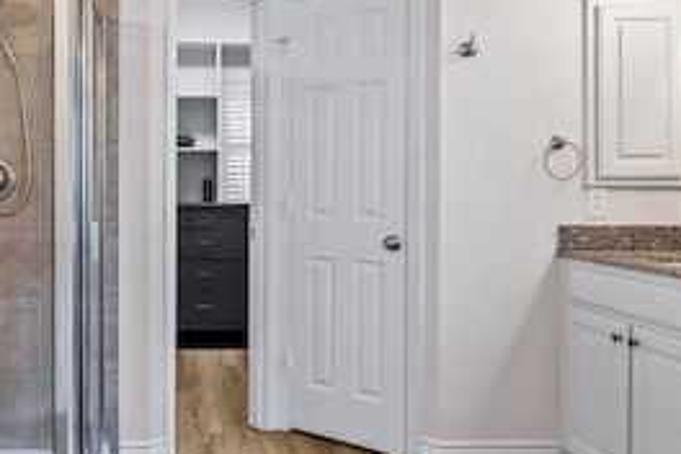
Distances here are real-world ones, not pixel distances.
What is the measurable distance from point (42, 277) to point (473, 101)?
1.91 metres

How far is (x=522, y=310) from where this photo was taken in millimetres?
3418

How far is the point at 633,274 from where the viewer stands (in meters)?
2.89

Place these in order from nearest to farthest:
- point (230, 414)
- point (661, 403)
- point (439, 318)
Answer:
point (661, 403)
point (439, 318)
point (230, 414)

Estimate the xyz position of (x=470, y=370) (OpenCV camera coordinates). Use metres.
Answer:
(0.49, 0.57, 3.39)

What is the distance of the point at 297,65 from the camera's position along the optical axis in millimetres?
3688

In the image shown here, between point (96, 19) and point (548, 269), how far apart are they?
200 centimetres

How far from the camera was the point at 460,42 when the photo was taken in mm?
3359

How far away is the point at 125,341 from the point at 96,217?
1.95ft

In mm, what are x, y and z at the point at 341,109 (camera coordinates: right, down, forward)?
(-15, -505, 3593)

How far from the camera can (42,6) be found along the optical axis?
2.16 m

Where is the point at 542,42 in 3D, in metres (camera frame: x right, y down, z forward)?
(0.76, -0.72, 3.42)

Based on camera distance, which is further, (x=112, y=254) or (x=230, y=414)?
(x=230, y=414)

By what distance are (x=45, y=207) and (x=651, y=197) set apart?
241cm

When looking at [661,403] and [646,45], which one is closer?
[661,403]

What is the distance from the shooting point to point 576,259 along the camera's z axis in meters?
3.29

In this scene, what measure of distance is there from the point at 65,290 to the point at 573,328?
197 centimetres

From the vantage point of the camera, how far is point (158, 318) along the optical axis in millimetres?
3172

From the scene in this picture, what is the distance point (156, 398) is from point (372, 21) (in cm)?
179

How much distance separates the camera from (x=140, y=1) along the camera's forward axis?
3155 mm

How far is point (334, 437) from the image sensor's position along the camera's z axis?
11.9 feet

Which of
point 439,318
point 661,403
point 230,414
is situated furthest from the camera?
point 230,414

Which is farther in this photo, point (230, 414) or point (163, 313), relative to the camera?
point (230, 414)
